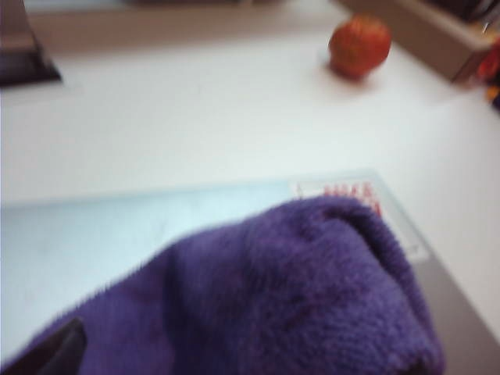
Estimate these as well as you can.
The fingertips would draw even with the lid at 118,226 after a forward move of 12.0 centimetres.
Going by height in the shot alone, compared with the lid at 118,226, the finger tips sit lower.
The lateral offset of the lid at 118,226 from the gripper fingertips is 7.9 centimetres left.
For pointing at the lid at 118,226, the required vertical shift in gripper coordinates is down.
